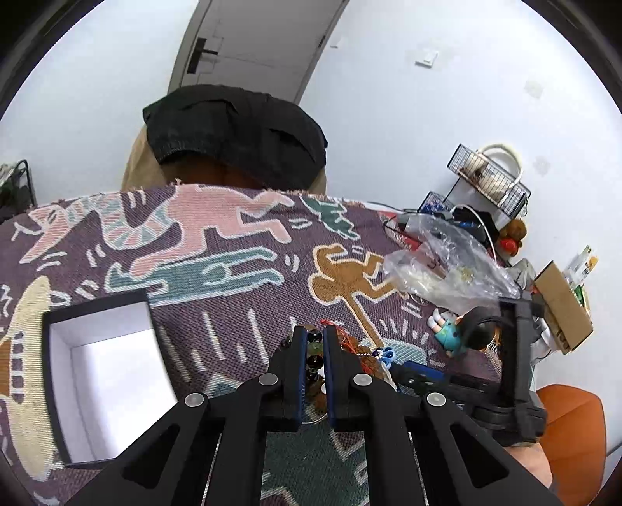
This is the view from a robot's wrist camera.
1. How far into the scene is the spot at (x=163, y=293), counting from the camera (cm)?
21.4
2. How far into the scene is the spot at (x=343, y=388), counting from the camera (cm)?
7.5
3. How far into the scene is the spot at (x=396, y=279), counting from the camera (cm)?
34.7
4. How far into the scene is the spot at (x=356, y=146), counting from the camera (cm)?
106.6
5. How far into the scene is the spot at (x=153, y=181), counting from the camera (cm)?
38.3
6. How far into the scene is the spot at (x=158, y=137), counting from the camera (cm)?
34.1
